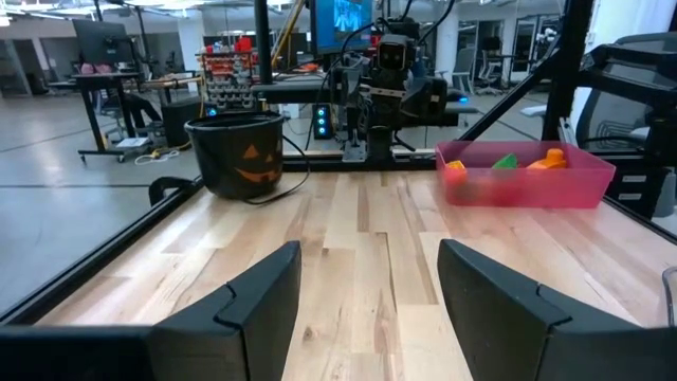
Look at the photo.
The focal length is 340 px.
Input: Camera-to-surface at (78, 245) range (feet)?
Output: The camera is 7.0 ft from the surface at (78, 245).
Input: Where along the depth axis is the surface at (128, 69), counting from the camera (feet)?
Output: About 12.4 ft from the camera.
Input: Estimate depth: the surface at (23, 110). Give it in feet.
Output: That's 15.7 ft.
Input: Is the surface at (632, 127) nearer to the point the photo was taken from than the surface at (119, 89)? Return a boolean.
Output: True
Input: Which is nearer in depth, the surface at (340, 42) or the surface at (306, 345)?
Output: The surface at (306, 345) is in front.
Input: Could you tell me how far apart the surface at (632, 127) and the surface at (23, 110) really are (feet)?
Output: About 22.1 ft, straight-line.
